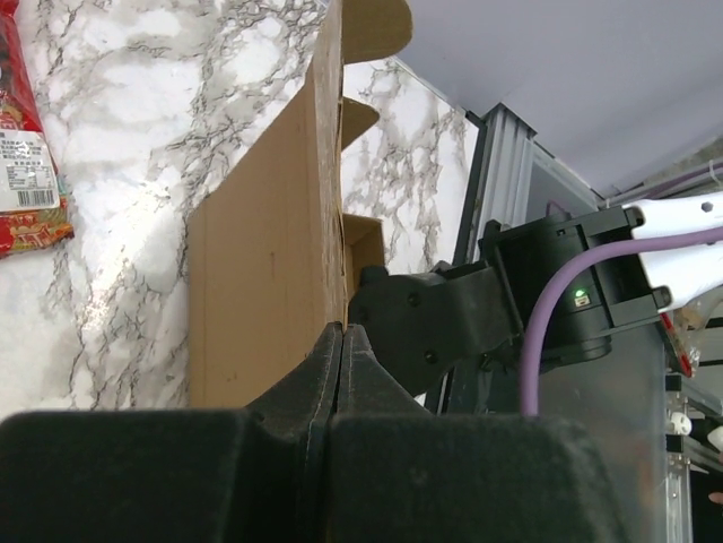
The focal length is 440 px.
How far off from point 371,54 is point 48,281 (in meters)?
0.309

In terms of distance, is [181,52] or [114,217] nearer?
[114,217]

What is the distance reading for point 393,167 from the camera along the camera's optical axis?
576 millimetres

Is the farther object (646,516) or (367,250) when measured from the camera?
(646,516)

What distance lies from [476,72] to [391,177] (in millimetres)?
252

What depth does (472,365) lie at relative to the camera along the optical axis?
1.882 ft

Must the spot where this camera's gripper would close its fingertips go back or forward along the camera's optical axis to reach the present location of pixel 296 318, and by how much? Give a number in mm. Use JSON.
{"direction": "forward", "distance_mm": 55}

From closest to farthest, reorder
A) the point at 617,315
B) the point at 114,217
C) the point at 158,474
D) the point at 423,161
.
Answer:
1. the point at 158,474
2. the point at 617,315
3. the point at 114,217
4. the point at 423,161

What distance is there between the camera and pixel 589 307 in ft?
0.796

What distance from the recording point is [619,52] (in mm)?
600

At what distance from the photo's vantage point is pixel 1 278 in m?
0.332

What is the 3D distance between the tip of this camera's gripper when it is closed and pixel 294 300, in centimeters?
6.5

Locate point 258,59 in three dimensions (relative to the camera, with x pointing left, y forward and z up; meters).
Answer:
(0.121, 0.499, 0.247)

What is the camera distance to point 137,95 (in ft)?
1.369

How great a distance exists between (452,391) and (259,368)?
0.355 m

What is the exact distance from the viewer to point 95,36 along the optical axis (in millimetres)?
408

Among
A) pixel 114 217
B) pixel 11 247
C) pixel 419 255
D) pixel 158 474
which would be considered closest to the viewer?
pixel 158 474

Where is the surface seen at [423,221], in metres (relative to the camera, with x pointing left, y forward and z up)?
(-0.077, 0.583, 0.073)

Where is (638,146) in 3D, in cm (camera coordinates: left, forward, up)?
(-46.4, 74.1, 22.0)

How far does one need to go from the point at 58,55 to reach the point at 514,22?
53.5cm

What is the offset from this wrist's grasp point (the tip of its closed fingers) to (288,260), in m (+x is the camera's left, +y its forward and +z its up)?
(0.031, 0.066, 0.027)

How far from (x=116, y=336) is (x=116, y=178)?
141 mm

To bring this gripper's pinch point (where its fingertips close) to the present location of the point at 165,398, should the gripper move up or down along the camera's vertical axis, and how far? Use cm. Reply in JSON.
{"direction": "down", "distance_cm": 8.5}

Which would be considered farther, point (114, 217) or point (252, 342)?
point (114, 217)

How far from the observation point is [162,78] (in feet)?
1.423

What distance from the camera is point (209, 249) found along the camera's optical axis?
34.7cm

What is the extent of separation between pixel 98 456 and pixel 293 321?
178 mm
